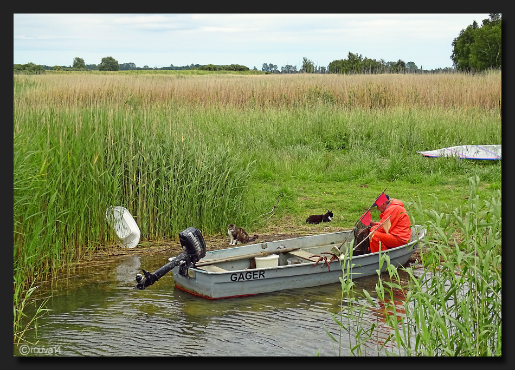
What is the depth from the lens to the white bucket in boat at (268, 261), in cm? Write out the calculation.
Edge pixels: (255, 263), (278, 260)
True size parallel to the image plane ≈ 33.3 cm
Apparent size = √((278 - 255)² + (263 - 260)²) = 23 px
Focal length ≈ 500 px
Distance = focal length × true size / apparent size = 500 × 33.3 / 23 = 723.9 cm
